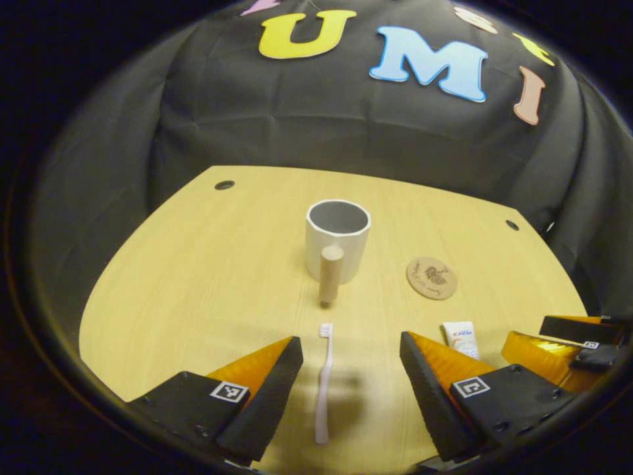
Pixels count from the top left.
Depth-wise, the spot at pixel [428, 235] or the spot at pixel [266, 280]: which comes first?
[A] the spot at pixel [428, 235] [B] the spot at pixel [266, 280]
[B]
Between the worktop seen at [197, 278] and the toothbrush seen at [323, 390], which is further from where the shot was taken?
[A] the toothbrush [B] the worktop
[B]
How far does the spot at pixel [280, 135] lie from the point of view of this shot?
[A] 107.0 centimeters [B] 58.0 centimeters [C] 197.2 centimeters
[B]
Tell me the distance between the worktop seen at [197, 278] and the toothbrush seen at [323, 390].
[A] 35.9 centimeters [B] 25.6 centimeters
[B]
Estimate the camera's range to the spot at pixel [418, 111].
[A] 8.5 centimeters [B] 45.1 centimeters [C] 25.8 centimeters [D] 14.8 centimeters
[B]
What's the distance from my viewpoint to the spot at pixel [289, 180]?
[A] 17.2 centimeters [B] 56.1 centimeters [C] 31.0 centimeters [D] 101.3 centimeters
[B]
